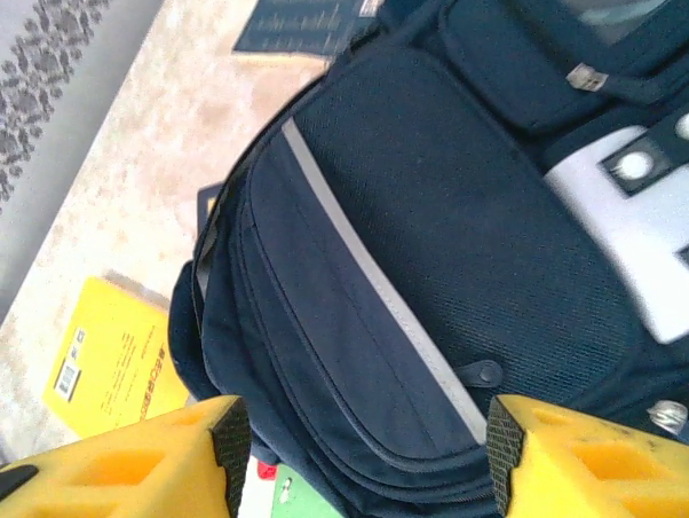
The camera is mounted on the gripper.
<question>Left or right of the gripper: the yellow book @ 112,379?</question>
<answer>For the yellow book @ 112,379, it's left.</answer>
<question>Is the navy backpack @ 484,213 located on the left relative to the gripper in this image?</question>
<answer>no</answer>
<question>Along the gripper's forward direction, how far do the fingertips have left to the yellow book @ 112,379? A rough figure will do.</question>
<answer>Around 26 cm to go.</answer>
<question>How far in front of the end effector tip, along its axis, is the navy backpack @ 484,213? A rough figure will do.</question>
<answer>About 15 cm.</answer>
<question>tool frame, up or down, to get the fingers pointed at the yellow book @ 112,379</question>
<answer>It's down.</answer>
